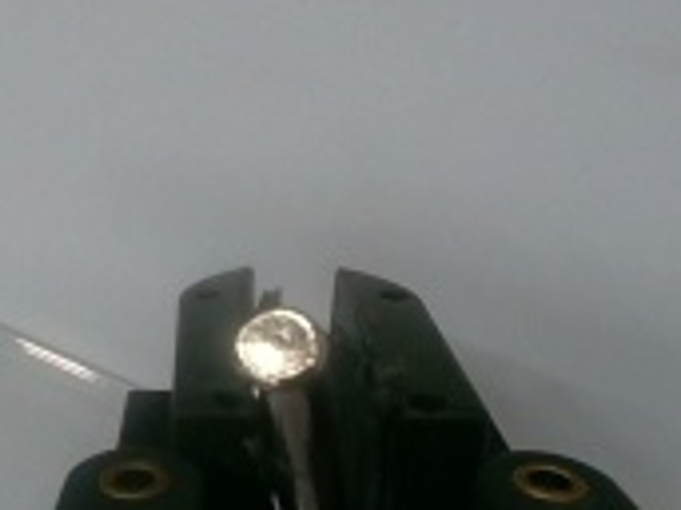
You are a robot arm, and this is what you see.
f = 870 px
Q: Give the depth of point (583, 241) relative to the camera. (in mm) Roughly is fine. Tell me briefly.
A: About 147 mm.
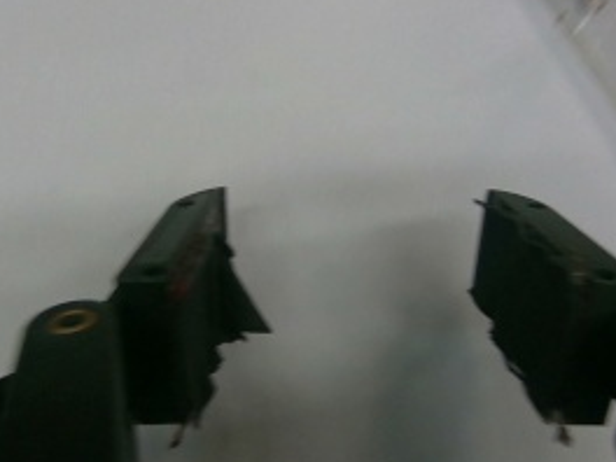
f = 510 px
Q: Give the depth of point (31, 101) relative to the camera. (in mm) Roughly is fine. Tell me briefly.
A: About 168 mm.
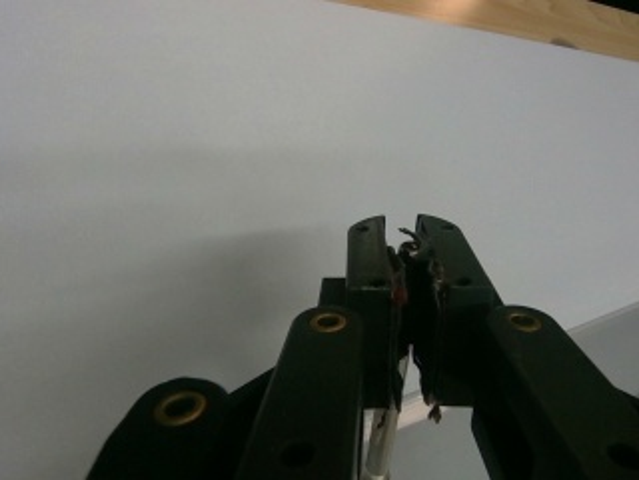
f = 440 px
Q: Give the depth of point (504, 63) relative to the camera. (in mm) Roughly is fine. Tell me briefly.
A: About 246 mm.
